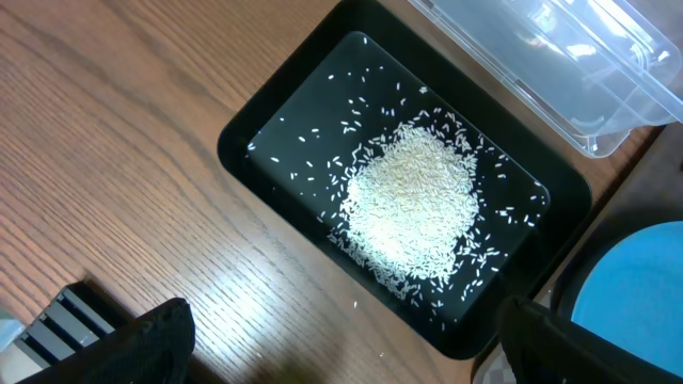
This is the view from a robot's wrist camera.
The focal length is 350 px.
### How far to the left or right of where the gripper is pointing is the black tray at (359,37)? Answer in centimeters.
right: 1.4 centimetres

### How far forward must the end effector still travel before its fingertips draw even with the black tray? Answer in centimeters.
28.2 centimetres

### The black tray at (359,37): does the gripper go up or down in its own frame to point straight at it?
up

